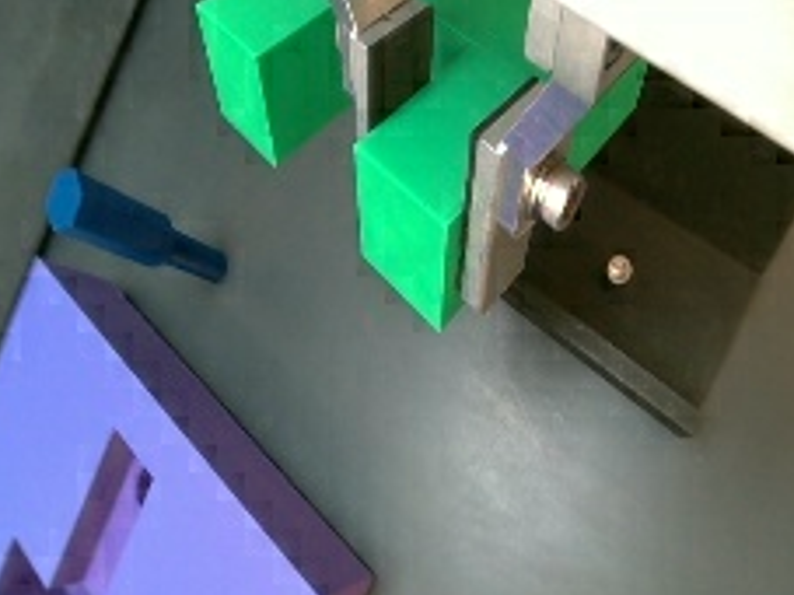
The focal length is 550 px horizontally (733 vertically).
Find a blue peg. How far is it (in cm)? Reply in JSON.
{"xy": [78, 208], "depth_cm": 23.6}
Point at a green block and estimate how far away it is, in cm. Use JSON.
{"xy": [274, 61], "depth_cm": 16.5}
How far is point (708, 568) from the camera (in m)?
0.219
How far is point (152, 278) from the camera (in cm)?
35.0
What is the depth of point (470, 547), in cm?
25.6
